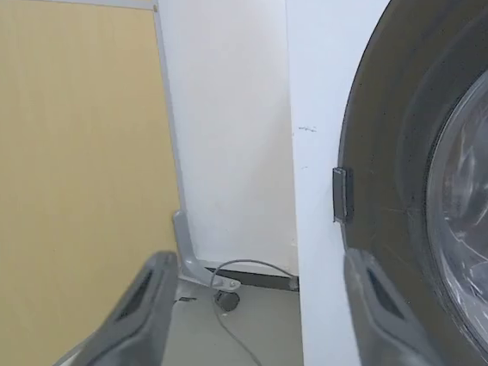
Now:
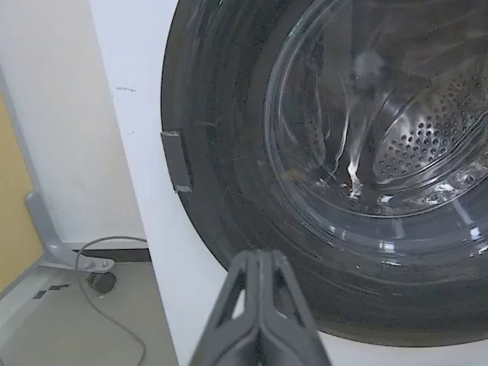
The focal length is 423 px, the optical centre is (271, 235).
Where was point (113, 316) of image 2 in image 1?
[235, 334]
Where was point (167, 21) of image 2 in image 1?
[355, 73]
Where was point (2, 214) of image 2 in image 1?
[154, 227]
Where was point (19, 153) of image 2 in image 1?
[174, 176]
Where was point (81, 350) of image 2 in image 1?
[204, 361]
